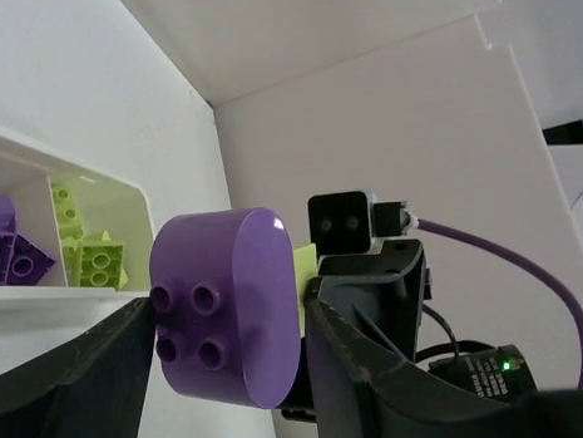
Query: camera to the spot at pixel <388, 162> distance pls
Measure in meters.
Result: 0.894
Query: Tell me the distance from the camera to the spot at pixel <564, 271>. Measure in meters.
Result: 0.790
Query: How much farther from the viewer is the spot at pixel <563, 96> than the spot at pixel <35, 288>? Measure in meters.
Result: 1.026
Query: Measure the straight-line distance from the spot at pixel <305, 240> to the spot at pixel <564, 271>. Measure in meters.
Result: 0.420
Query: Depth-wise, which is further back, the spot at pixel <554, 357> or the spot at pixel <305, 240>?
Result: spot at pixel <305, 240>
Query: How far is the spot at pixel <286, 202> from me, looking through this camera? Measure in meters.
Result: 0.924
